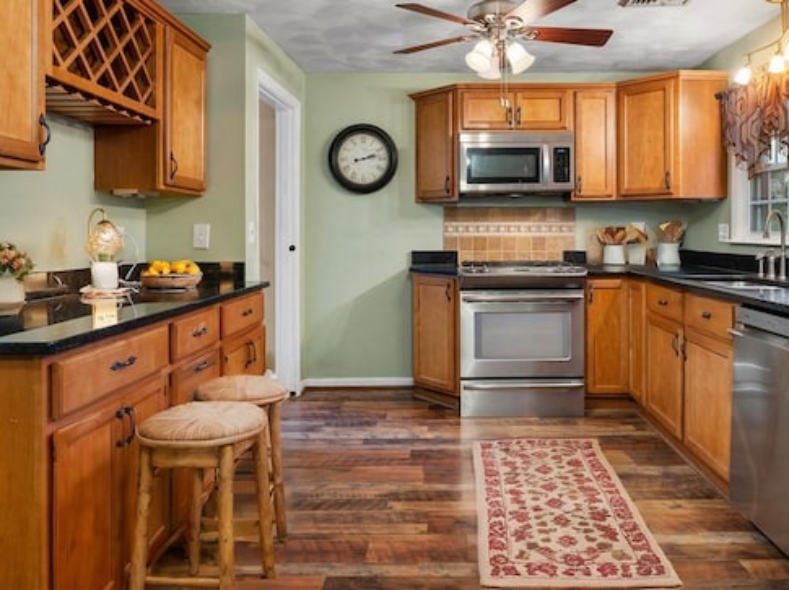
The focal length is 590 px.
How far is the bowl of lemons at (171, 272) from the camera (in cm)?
260.9
